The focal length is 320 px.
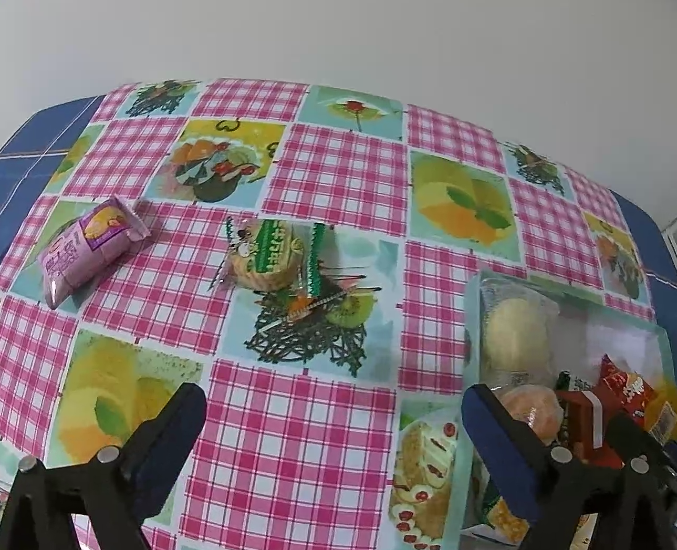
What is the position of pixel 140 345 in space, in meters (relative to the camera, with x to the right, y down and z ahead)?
(-0.139, 0.047, 0.192)

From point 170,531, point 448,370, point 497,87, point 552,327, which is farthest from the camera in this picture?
point 497,87

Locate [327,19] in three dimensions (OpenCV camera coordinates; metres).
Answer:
(-0.011, -0.294, 0.284)

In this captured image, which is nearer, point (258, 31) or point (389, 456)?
point (389, 456)

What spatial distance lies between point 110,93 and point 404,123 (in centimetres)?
40.9

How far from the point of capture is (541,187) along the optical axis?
328 millimetres

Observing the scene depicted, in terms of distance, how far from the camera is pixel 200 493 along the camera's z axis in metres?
0.149

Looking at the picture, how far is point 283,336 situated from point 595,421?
223 mm

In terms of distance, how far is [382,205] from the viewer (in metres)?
0.274

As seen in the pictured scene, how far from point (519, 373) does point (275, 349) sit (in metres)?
0.161

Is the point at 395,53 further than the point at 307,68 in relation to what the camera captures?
No

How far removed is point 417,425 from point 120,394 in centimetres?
20.2

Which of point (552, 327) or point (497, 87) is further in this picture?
point (497, 87)

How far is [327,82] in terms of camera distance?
1.152ft

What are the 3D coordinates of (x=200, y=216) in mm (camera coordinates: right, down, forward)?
(-116, -51, 252)

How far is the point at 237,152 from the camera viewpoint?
11.42 inches

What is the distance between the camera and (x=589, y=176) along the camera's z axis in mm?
379

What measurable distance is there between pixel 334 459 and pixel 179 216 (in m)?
0.225

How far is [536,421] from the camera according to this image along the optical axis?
159 mm

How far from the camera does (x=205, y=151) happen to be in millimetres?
288

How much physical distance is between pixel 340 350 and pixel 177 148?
0.259 m

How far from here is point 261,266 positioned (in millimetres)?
213

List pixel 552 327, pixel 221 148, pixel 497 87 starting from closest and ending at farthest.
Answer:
pixel 552 327 → pixel 221 148 → pixel 497 87
